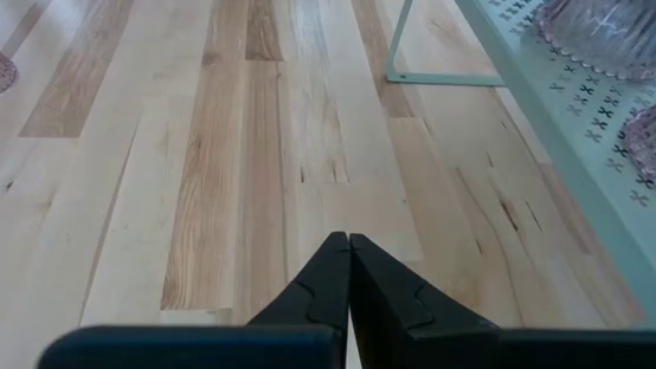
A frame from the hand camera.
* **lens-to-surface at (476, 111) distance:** 375 mm.
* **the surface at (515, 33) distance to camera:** 207 mm.
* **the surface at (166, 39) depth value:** 393 mm.
